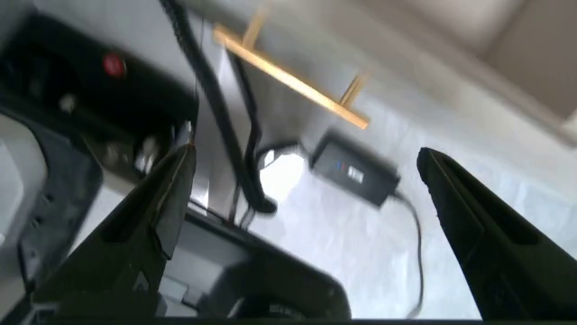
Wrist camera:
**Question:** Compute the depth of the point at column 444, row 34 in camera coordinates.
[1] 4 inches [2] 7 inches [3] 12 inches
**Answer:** [3] 12 inches

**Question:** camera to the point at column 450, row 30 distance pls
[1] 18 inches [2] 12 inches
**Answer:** [2] 12 inches

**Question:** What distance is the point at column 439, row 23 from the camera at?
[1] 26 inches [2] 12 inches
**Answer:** [2] 12 inches

